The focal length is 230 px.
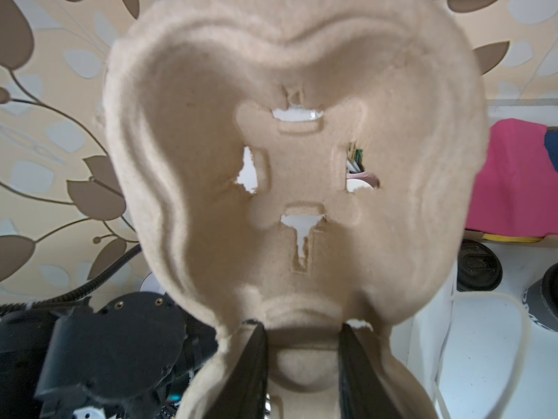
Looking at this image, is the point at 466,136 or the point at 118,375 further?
the point at 118,375

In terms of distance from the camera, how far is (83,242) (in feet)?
2.049

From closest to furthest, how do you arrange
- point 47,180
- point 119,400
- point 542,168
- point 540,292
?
point 119,400, point 540,292, point 542,168, point 47,180

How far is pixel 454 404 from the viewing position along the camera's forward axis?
343 mm

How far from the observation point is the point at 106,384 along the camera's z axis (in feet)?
0.487

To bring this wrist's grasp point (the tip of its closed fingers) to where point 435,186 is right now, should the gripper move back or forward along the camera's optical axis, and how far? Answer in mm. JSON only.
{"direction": "back", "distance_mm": 28}

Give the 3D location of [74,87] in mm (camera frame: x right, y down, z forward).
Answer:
(-390, -219, 482)

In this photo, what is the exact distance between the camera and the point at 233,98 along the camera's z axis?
79 mm

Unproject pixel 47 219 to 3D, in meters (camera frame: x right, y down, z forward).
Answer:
(-0.502, 0.021, 0.556)

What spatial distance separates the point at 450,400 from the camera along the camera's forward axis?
347 millimetres

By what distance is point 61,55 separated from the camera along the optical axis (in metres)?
0.454

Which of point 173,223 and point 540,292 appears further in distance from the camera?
point 540,292

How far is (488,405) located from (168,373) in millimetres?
453

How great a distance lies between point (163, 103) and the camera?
0.069 m

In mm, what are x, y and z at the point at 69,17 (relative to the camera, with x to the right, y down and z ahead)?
(-362, -312, 437)

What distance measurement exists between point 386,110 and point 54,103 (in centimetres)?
63.0

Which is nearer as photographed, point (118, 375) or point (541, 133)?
point (118, 375)

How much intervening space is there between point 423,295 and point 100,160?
67.2cm

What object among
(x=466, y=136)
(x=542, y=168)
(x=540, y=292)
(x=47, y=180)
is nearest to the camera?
(x=466, y=136)

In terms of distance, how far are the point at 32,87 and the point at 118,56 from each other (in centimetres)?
57.9

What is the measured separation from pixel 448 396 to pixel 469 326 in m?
0.107

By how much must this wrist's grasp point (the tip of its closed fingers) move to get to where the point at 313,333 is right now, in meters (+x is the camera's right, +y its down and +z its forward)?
(0.004, -0.008, -0.011)

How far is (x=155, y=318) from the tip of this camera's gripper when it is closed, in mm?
133

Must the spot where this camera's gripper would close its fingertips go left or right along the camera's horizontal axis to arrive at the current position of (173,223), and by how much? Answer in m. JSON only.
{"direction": "left", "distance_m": 0.042}

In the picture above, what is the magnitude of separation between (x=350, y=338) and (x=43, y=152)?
659mm

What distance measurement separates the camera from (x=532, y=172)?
1.228 feet

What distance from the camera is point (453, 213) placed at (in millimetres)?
67
